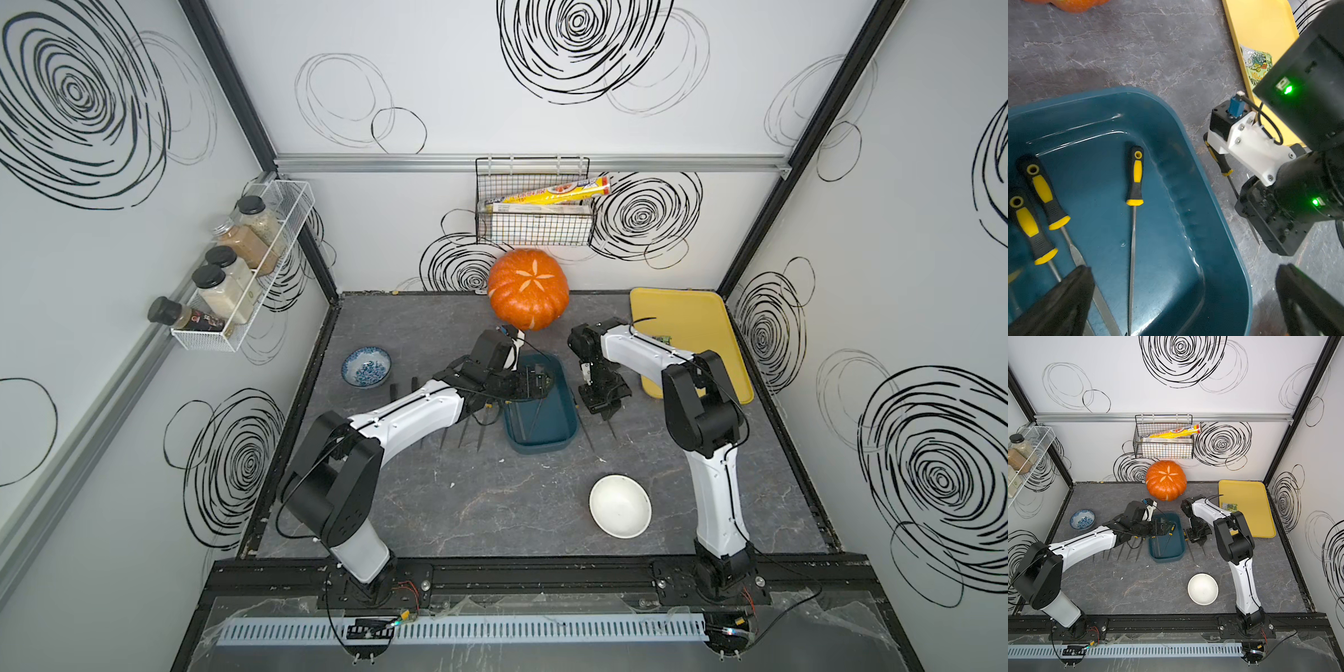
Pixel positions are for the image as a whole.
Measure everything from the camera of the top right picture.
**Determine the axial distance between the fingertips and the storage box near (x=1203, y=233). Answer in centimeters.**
10

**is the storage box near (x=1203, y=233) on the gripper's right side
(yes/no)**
yes

